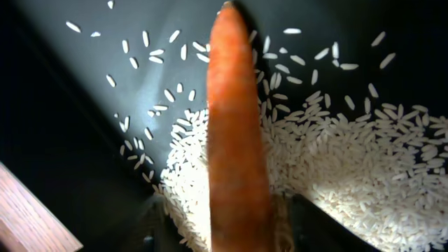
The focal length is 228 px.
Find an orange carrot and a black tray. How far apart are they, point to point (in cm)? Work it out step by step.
Orange carrot: pixel (237, 133), depth ≈ 8.3 cm
Black tray: pixel (85, 140), depth ≈ 11.6 cm
Offset in the image plane ≈ 7.7 cm
Depth offset = 11.6 − 8.3 = 3.3 cm
Distance = √(offset in the image plane² + depth offset²) = √(7.7² + 3.3²) = 8.4 cm
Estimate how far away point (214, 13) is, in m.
0.10
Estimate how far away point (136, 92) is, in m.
0.11
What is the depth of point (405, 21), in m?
0.09
